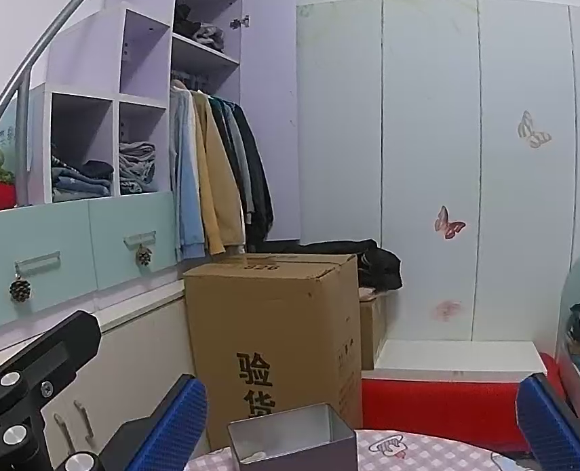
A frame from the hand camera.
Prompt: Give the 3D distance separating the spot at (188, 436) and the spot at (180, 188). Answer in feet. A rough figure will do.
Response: 4 feet

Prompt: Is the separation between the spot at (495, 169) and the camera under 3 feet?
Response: No

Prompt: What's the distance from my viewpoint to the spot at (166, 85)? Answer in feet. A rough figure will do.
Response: 4 feet

